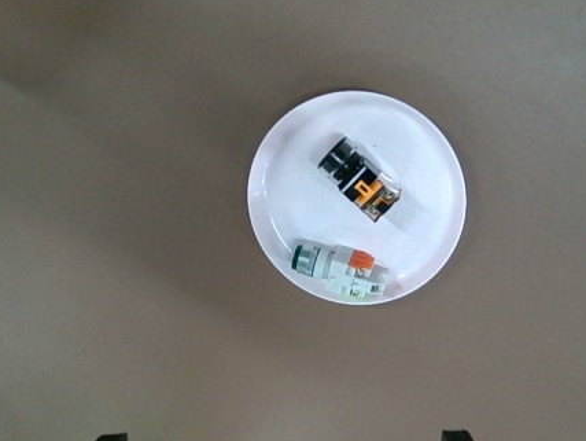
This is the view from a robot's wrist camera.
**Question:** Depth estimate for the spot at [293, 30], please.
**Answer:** 43.4 centimetres

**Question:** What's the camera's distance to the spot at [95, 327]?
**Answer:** 57.3 centimetres

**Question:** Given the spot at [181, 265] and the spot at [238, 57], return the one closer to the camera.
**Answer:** the spot at [238, 57]

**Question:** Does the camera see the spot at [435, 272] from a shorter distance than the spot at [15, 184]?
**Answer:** yep

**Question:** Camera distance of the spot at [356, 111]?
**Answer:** 43.4 centimetres

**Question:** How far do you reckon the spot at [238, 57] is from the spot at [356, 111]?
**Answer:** 10.9 centimetres

